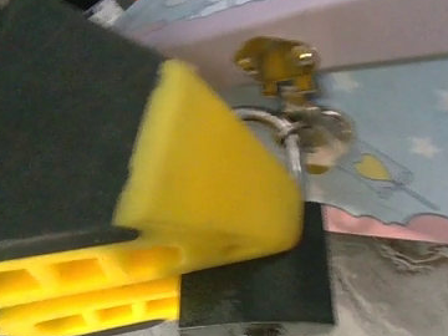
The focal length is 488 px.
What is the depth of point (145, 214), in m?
0.08
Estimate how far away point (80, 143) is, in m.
0.08
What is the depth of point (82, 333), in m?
0.11
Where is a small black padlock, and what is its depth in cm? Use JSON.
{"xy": [271, 284], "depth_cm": 9.5}
